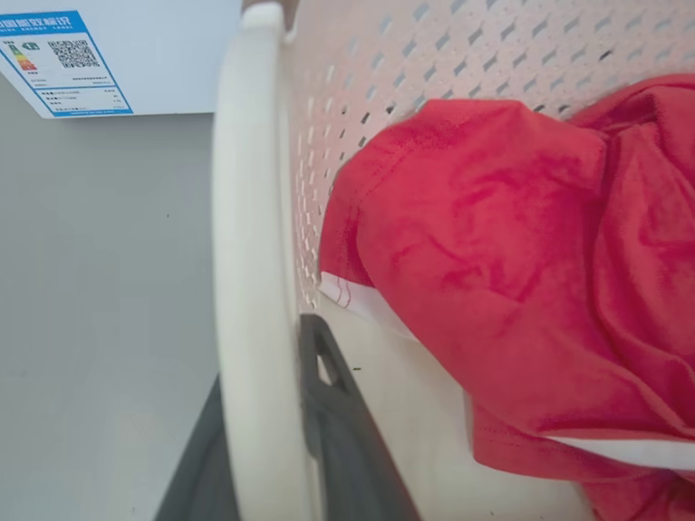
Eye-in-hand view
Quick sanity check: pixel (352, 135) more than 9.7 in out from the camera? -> no
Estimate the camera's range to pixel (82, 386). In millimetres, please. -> Looking through the camera, pixel (82, 386) is about 219 mm away.
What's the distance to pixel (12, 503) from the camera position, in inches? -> Along the camera's viewing axis, pixel (12, 503) is 8 in out.
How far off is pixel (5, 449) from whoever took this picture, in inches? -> Pixel (5, 449) has a depth from the camera of 8 in.
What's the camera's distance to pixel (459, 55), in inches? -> In this image, the depth of pixel (459, 55) is roughly 6 in.
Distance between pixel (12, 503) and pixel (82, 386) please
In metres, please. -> distance from pixel (12, 503) to pixel (82, 386) is roughly 0.07 m
